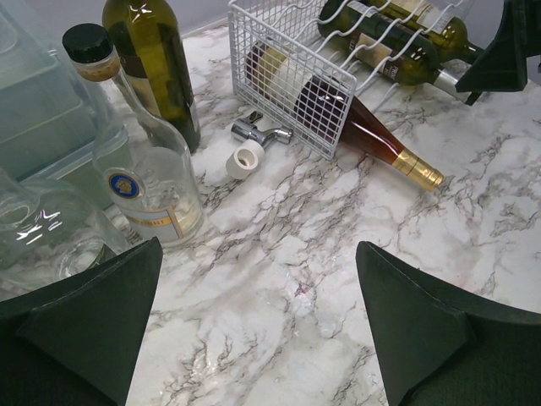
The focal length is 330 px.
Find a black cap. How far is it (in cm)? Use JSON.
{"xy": [87, 42], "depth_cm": 20.7}
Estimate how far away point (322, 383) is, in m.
0.346
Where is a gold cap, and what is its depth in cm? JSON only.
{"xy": [408, 162], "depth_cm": 43.5}
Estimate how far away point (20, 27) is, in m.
0.279
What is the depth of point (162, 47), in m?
0.340
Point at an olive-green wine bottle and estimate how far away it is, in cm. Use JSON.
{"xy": [141, 27], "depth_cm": 31.8}
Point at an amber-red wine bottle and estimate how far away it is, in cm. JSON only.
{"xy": [316, 101], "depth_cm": 43.8}
